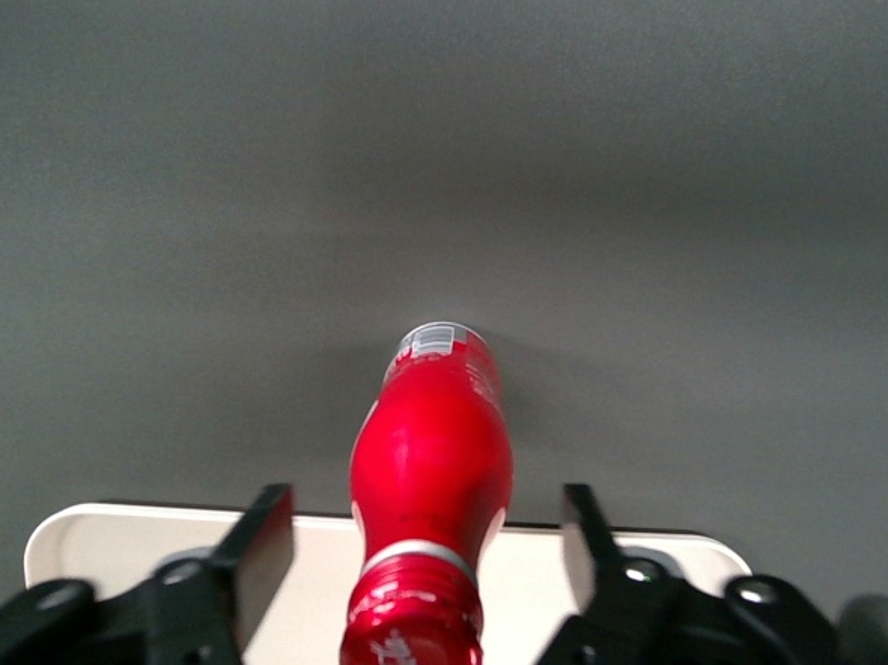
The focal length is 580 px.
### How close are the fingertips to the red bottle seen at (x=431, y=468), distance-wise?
1.8cm

